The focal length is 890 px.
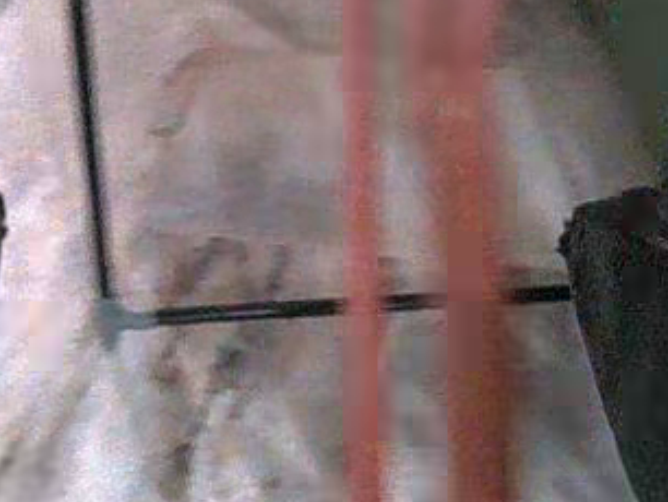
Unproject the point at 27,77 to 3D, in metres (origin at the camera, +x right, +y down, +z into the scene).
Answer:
(-0.363, -0.205, 0.999)

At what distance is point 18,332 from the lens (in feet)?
2.707

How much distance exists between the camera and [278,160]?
98.0 cm

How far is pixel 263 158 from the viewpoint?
97.9cm

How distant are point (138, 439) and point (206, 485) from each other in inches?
2.88

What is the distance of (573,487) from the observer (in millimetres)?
829

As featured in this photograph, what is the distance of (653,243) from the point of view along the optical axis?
89 mm

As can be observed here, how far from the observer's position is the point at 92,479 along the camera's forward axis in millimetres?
765

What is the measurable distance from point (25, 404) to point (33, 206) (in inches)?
8.77

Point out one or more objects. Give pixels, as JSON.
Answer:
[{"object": "pink hanger", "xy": [444, 197]}]

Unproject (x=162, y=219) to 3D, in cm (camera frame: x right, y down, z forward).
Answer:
(-18.2, -3.4, 92.0)

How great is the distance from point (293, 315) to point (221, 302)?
7.6 cm

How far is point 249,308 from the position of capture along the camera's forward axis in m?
0.863

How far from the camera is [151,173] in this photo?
37.35 inches
